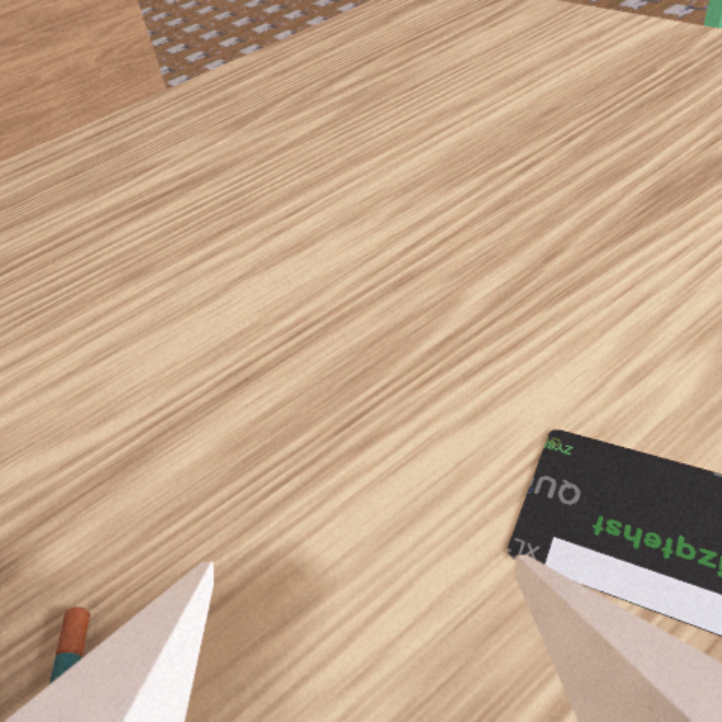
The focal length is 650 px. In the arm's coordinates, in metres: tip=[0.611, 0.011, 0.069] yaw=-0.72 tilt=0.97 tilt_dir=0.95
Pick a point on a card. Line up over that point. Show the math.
Card: pixel (667, 539)
Going straight down, the gripper lands at: (381, 638)
Gap right in the image ≈ 0.088 m
Gap up in the image ≈ 0.023 m
Image right, in the arm's axes = (cos(yaw), sin(yaw)) = (cos(-0.72), sin(-0.72)) = (0.752, -0.659)
Image up, in the arm's axes = (-sin(yaw), cos(yaw)) = (0.659, 0.752)
Move = gap right × image right + gap up × image up = 0.088 × (0.752, -0.659) + 0.023 × (0.659, 0.752) = (0.081, -0.041) m
Target = tip + move = (0.611, 0.011) + (0.081, -0.041) = (0.692, -0.030) m
Distance to move = √(0.081² + (-0.041)²) = 0.091 m
Already lined up (within 0.02 m)? 0.091 ≥ 0.02, so no
